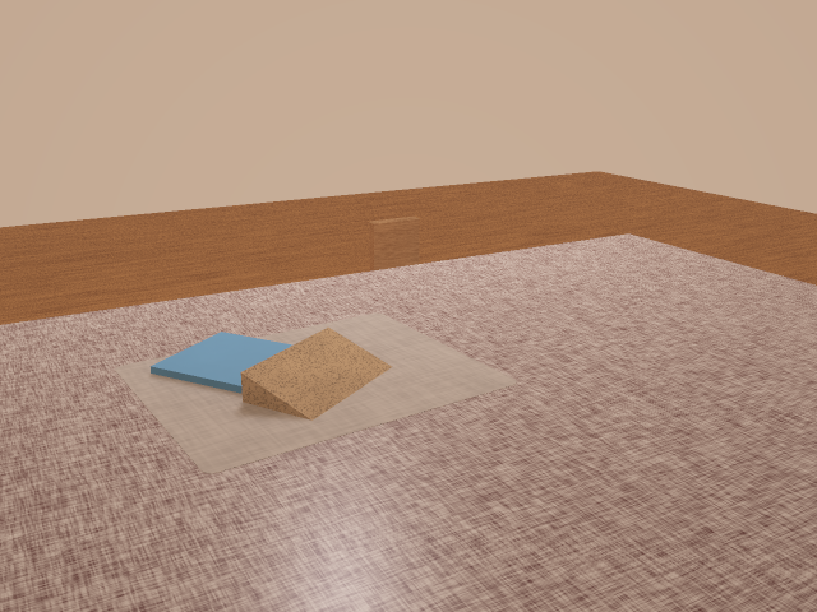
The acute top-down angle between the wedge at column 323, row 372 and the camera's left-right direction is 61 deg.
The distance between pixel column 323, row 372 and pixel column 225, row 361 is 10.9 cm.
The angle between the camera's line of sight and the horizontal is 18 deg.
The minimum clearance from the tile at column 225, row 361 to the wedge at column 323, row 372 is 1.0 cm.
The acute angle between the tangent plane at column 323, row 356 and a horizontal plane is 21 deg.
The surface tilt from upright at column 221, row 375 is 88 deg.
